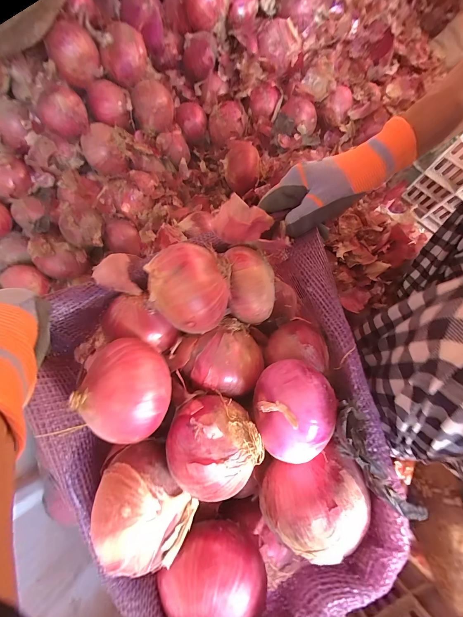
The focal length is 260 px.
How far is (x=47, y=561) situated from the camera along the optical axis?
33.8cm

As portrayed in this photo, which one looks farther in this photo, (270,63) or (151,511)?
(270,63)

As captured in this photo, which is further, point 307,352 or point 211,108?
point 211,108

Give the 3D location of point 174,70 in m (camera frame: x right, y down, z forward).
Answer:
(-0.114, -0.477, 0.536)

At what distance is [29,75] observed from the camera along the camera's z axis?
0.437m

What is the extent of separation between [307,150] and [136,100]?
13.42 inches

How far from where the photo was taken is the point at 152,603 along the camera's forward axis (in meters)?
0.193

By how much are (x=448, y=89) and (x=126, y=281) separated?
12.70 inches

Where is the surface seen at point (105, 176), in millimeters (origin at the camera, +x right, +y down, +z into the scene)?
(-230, -239, 485)

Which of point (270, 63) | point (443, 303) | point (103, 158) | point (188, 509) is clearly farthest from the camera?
point (270, 63)

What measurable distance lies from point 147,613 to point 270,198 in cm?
36.7

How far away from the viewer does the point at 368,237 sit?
1.645 feet

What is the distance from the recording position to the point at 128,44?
427mm

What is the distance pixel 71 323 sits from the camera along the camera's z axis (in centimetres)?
23.7

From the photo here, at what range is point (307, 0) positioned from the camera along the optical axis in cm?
52.2

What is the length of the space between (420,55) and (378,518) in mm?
912

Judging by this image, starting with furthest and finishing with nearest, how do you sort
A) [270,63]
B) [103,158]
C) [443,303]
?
[270,63], [103,158], [443,303]

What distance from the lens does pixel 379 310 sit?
48.4 centimetres

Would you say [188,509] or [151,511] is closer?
[151,511]

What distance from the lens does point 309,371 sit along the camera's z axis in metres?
0.209

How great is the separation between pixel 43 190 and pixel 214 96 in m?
0.382

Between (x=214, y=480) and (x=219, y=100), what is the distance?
0.634 metres

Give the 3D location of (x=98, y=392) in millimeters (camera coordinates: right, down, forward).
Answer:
(-92, 58, 180)
